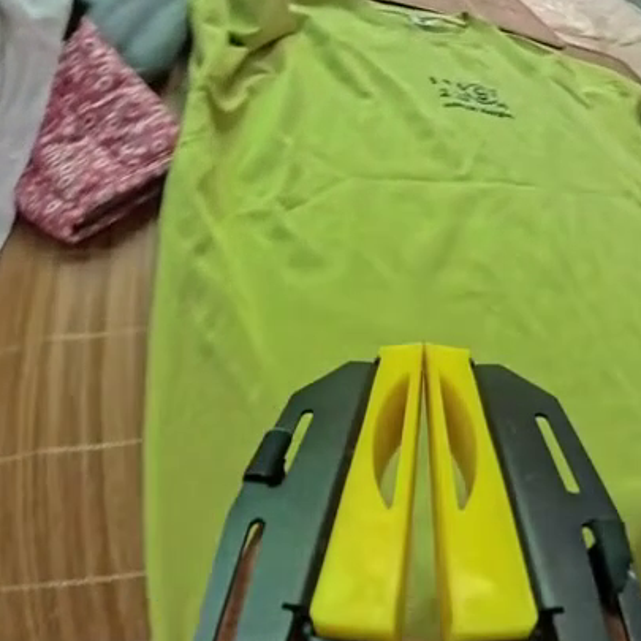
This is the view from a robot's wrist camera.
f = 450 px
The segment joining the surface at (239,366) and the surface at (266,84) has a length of 411 millimetres.
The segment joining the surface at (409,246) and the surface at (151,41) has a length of 455 millimetres.
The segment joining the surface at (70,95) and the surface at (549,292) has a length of 580 millimetres.
